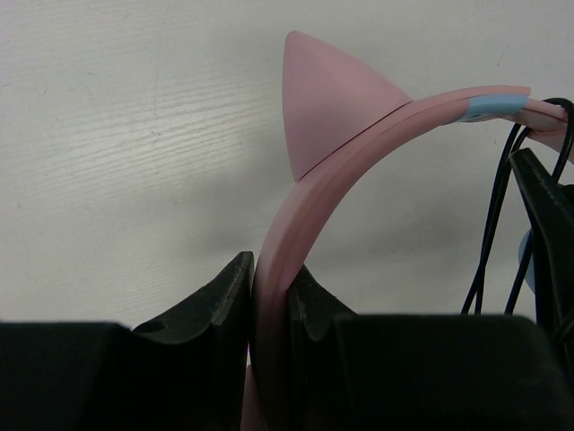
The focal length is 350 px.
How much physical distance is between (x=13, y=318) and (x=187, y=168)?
0.178m

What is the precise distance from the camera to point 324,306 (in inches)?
3.48

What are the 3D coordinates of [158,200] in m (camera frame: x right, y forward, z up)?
(-0.098, 0.275, 0.016)

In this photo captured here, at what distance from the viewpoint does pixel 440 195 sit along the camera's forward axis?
1.049 feet

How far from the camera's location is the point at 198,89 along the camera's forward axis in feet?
0.878

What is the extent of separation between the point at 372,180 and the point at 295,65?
0.199m

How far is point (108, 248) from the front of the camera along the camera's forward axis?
0.274m

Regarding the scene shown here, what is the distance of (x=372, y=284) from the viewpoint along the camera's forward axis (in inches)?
12.66

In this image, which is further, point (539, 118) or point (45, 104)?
point (45, 104)

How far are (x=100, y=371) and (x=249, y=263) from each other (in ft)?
0.338

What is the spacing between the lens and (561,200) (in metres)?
0.099

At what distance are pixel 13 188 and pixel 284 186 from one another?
0.666 ft

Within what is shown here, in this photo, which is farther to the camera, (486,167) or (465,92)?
(486,167)

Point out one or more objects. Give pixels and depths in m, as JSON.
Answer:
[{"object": "pink cat ear", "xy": [336, 108], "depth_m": 0.110}, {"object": "headphones", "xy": [305, 206], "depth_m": 0.103}]

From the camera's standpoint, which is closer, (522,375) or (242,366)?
(522,375)

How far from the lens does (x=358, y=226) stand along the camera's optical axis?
1.016ft

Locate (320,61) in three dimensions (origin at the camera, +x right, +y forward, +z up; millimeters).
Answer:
(12, 117, 53)

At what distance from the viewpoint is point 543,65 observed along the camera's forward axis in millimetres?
319
